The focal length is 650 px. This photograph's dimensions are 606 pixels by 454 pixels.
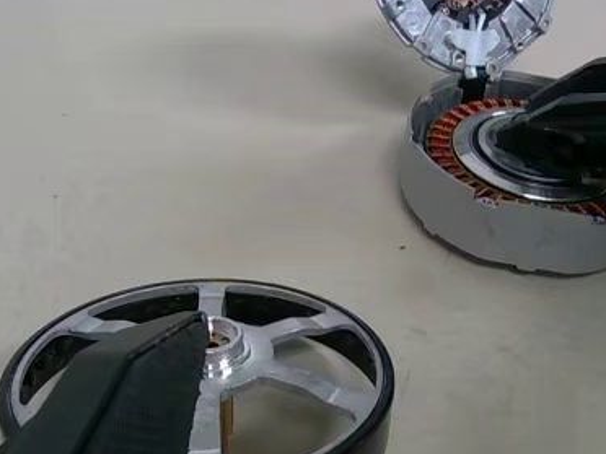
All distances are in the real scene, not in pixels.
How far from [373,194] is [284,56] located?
10.8 centimetres

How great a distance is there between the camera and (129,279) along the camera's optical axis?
0.646ft

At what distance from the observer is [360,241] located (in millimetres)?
212

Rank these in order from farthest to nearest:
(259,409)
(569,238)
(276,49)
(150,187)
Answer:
(276,49), (150,187), (569,238), (259,409)

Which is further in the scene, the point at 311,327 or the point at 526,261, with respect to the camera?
the point at 526,261

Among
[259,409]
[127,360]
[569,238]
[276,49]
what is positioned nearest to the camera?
[127,360]

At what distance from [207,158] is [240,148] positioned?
14 millimetres

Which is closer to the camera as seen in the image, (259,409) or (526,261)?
(259,409)

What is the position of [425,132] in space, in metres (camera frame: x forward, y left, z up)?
(0.224, -0.043, 0.033)

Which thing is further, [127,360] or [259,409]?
[259,409]

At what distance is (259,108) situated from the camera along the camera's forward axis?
0.908ft

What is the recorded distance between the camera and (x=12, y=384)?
0.130 metres

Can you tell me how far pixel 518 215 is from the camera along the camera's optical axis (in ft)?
0.623

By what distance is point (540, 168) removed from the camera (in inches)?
7.95

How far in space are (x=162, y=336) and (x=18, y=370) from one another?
0.065m

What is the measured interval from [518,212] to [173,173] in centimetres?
12.3

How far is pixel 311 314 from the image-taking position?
0.571 feet

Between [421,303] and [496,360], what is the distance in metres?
0.029

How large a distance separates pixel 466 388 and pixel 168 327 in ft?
0.327

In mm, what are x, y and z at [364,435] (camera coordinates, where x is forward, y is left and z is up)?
(128, -12, -43)

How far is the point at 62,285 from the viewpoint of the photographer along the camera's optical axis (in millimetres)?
195

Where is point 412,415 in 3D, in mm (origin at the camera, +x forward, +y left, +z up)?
(158, -28, -48)

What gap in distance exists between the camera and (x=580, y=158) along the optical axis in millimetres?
192
